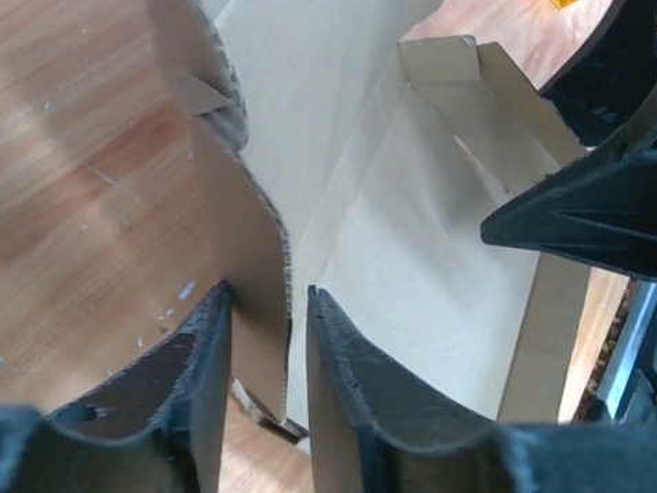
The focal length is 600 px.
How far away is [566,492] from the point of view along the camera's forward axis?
3.4cm

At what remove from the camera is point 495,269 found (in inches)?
13.32

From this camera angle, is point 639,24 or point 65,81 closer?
point 65,81

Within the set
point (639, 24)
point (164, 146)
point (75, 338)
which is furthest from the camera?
point (639, 24)

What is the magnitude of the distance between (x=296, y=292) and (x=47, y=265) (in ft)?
0.33

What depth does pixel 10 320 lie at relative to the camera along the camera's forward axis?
0.592 ft

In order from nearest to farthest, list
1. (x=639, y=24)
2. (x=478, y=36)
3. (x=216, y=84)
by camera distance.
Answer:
(x=216, y=84) < (x=639, y=24) < (x=478, y=36)

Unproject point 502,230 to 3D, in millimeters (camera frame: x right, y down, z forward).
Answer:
(79, -8, 283)

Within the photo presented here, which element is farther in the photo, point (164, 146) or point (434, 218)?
point (434, 218)

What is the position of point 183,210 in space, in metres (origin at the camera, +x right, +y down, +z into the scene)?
(-0.056, -0.014, 0.227)

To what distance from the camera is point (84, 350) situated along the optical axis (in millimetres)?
193

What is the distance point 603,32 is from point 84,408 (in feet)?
0.97

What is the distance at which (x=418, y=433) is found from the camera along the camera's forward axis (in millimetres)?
69

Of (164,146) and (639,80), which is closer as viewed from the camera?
(164,146)

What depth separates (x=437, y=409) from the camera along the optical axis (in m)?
0.08

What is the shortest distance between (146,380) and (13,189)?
0.13 m

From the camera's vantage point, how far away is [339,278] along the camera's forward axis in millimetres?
268

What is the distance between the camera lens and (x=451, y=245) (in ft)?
1.04

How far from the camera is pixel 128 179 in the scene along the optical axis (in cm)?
21.4

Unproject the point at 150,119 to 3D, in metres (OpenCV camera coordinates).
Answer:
(-0.069, -0.050, 0.225)

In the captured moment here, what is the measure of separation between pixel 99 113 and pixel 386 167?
5.65 inches

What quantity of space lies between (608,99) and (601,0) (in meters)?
0.25

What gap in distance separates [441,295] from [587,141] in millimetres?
118
